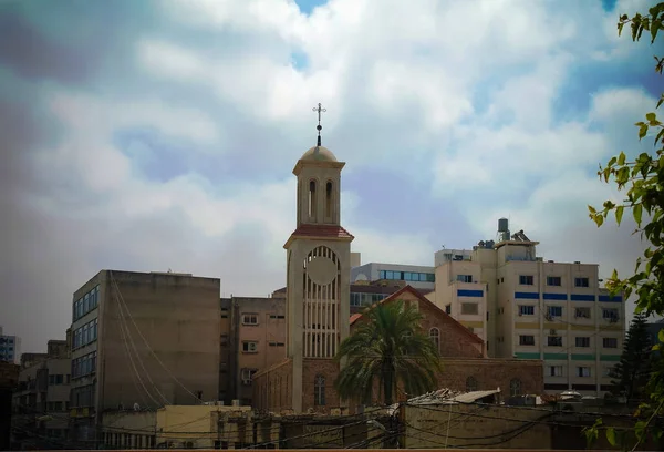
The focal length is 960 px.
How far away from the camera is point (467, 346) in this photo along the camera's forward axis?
220 feet

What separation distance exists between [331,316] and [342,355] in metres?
10.4

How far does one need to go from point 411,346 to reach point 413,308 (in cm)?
361

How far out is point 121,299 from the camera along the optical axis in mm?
66000

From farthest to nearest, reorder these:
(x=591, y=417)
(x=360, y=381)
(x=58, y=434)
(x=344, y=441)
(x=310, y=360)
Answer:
1. (x=58, y=434)
2. (x=310, y=360)
3. (x=360, y=381)
4. (x=344, y=441)
5. (x=591, y=417)

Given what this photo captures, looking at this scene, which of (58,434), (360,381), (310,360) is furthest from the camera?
(58,434)

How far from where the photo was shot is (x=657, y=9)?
10406 millimetres

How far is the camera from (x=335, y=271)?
2486 inches

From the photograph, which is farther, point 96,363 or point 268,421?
point 96,363

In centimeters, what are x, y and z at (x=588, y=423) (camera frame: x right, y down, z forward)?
(854, 658, 3197)

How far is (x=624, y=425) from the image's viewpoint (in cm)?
3158

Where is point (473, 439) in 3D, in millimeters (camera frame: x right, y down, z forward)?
(4841, 7308, 32906)

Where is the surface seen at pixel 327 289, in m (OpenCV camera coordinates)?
(-0.33, 4.18, 63.00)

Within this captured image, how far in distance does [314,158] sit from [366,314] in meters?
15.0

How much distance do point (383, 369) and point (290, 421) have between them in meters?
9.21

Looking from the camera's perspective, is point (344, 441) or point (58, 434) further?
point (58, 434)

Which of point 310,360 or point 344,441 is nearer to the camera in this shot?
point 344,441

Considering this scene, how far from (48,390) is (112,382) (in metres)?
16.2

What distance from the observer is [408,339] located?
50.5m

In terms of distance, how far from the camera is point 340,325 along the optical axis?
62.2m

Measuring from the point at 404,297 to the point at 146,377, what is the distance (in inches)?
729

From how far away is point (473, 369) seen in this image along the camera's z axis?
63.5 m

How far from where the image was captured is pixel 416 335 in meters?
50.9
